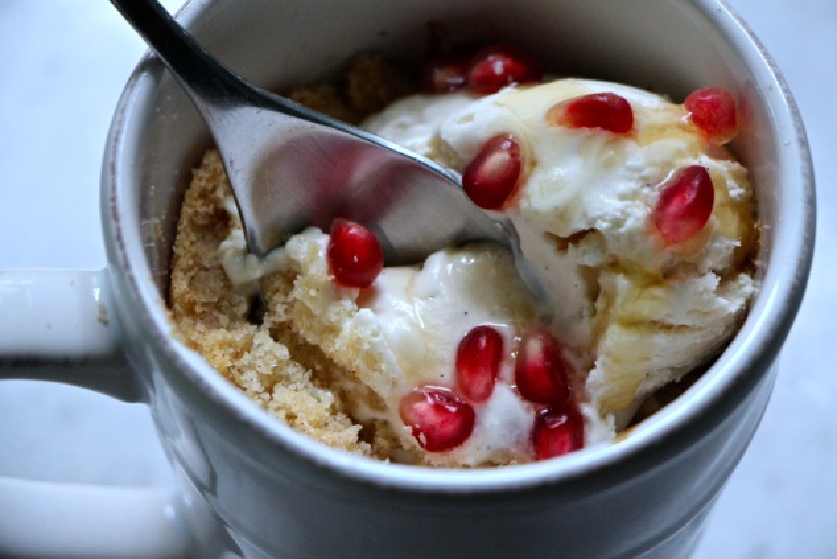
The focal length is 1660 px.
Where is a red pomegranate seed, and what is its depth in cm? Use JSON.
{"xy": [594, 112], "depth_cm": 20.6}
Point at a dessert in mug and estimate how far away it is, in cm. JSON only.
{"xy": [468, 303], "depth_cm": 21.2}
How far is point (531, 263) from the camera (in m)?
0.212
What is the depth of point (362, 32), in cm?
23.2
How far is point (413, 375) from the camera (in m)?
0.207
